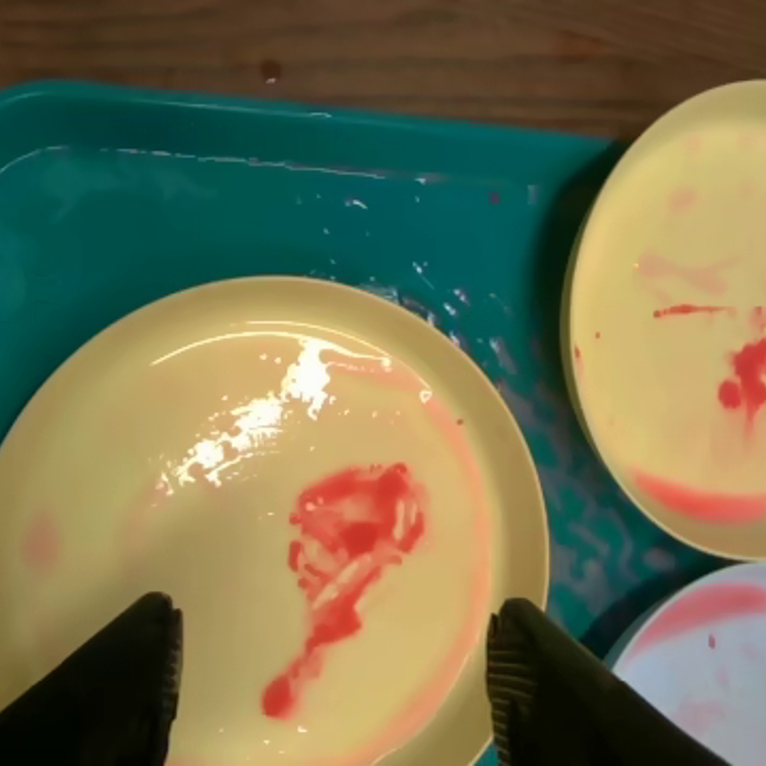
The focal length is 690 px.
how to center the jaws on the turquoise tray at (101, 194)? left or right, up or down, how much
left by 7.7 cm / up by 2.9 cm
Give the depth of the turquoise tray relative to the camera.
22.7 cm
